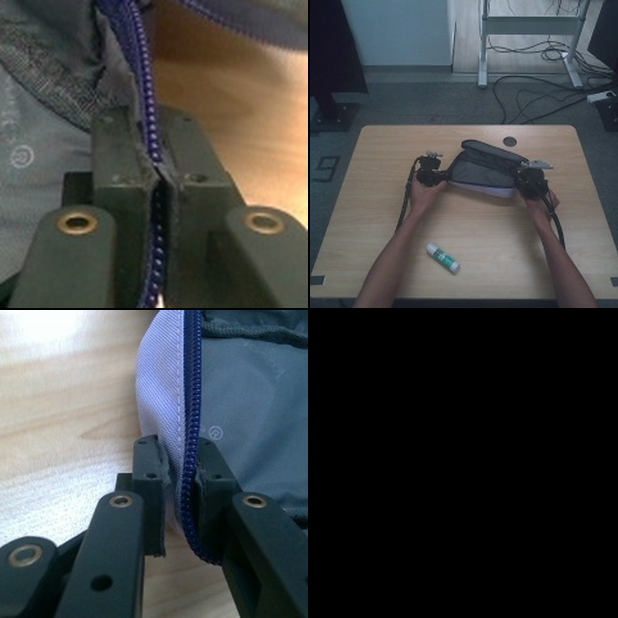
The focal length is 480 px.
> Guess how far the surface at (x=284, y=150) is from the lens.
around 16.6 cm
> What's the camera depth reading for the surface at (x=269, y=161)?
around 16.3 cm
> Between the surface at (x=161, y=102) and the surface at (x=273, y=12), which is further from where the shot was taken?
the surface at (x=161, y=102)
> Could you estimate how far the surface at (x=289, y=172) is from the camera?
around 16.2 cm
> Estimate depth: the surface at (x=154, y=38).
around 18.7 cm
